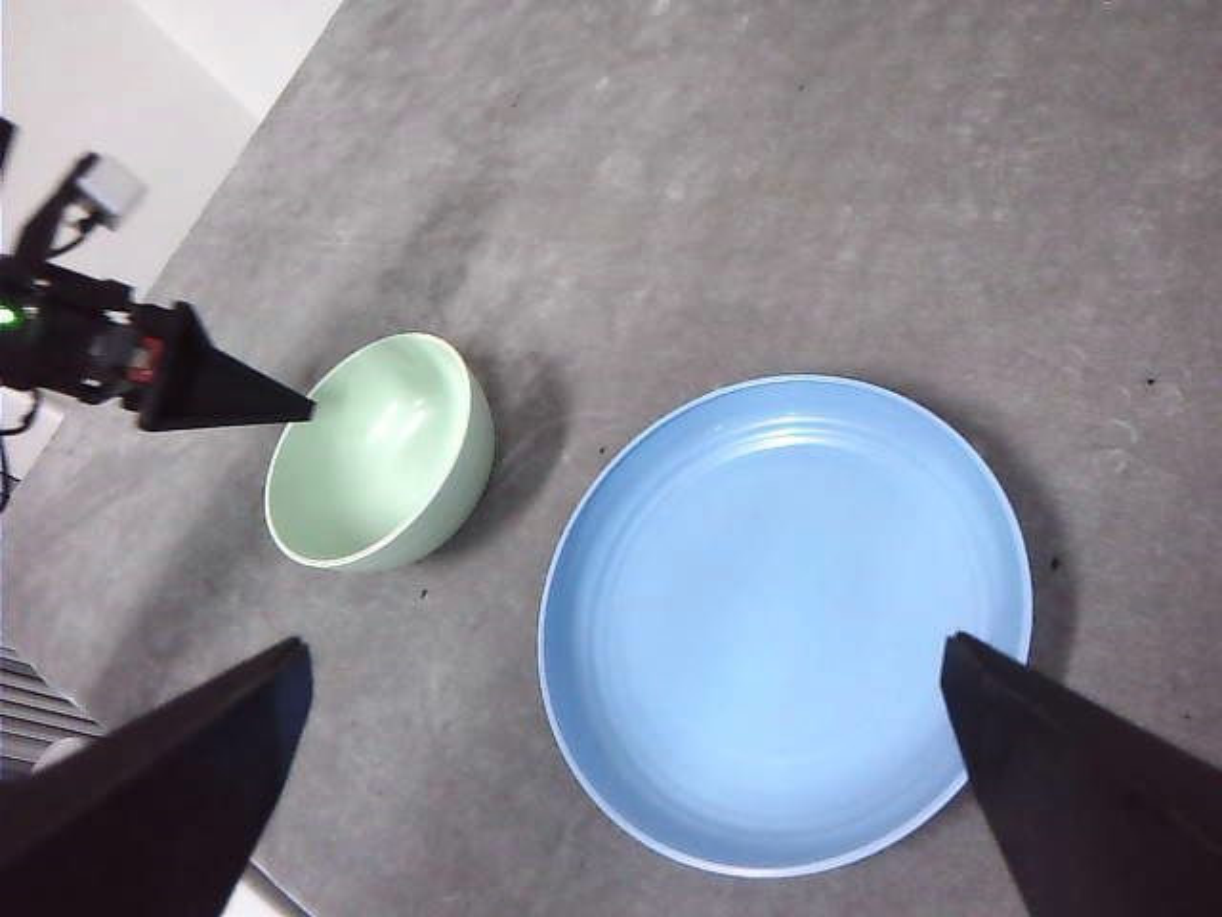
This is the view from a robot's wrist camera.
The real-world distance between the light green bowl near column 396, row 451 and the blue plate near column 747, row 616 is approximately 252 millimetres.
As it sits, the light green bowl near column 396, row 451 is 54 millimetres tall.
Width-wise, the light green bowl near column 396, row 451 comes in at 131 millimetres.
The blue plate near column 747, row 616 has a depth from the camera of 359 millimetres.
